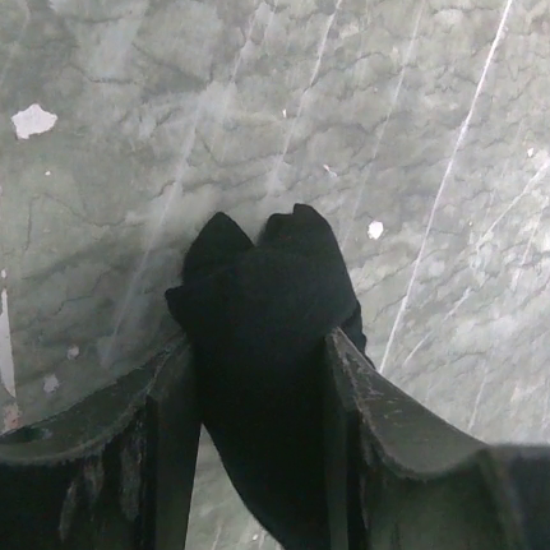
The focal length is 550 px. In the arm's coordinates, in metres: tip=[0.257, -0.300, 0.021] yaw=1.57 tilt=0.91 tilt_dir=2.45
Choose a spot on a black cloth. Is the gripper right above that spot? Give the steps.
Black cloth: pixel (260, 297)
Where the gripper would land: (261, 333)
Error right in the picture: about -0.006 m
Error up in the picture: about 0.013 m
Picture right, in the arm's axes = (cos(yaw), sin(yaw)) = (cos(1.57), sin(1.57)) = (0.001, 1.000)
Picture up, in the arm's axes = (-sin(yaw), cos(yaw)) = (-1.000, 0.001)
Move = error right * picture right + error up * picture up = -0.006 * (0.001, 1.000) + 0.013 * (-1.000, 0.001) = (-0.013, -0.006) m
Goal = tip + move = (0.257, -0.300) + (-0.013, -0.006) = (0.244, -0.306) m
Length of the move = sqrt((-0.013)^2 + (-0.006)^2) = 0.014 m
Lined up (within 0.02 m)? 0.014 < 0.02, so yes
